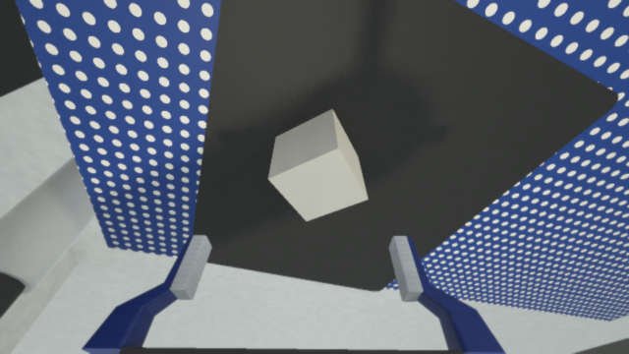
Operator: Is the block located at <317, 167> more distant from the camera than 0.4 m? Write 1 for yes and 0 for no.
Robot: 0
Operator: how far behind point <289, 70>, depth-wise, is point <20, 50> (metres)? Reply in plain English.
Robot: The depth of point <20, 50> minus the depth of point <289, 70> comes out to 0.285 m.
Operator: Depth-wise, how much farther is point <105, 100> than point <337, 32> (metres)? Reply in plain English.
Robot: Compared with point <337, 32>, point <105, 100> is farther from the lens by 0.028 m.
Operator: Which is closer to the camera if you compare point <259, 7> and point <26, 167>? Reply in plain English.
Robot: When point <259, 7> and point <26, 167> are compared by distance to the camera, the closer is point <259, 7>.
